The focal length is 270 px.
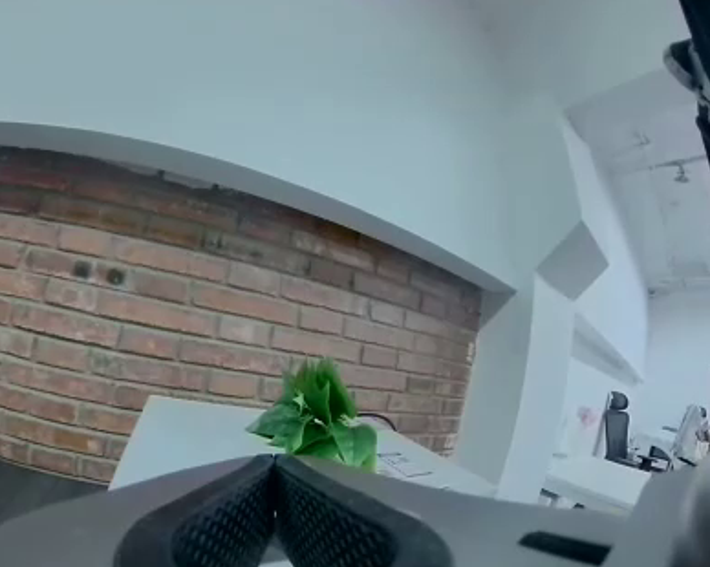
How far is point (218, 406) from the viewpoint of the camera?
36.7 cm

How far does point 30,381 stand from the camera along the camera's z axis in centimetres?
26.3

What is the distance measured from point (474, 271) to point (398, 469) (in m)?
0.615

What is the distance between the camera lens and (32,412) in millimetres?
251

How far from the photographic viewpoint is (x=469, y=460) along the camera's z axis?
0.805 m

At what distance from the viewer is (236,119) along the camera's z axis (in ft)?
1.439

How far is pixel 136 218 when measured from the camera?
0.429 meters

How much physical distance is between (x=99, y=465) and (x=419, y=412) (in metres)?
0.827

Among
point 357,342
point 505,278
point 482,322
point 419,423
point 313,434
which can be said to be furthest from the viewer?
point 482,322

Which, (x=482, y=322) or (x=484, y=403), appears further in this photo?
(x=482, y=322)

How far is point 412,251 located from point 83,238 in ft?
2.447

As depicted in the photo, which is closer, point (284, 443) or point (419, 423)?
point (284, 443)

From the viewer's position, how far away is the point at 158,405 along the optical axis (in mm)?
295

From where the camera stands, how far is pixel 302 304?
1.997 feet

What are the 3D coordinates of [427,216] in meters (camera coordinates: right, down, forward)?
(0.170, -0.155, 0.665)

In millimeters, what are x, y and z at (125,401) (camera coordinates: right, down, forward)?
(-424, 219, 368)

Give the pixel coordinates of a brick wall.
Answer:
(57,300)

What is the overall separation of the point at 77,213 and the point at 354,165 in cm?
56.5
